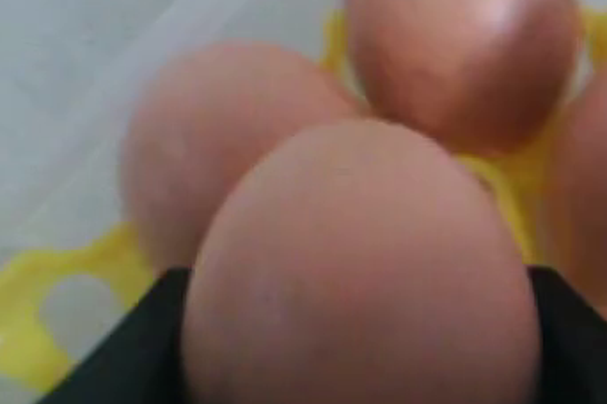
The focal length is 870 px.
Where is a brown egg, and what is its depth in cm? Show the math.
Position in the image: (359, 348)
Edge pixels: (183, 337), (538, 343)
Apparent size = √((538 - 183)² + (343 - 337)²) = 355 px
True size ≈ 3.9 cm
Distance = focal length × true size / apparent size = 870 × 3.9 / 355 = 9.6 cm
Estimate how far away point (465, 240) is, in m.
0.096
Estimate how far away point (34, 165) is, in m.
0.209
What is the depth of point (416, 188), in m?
0.097
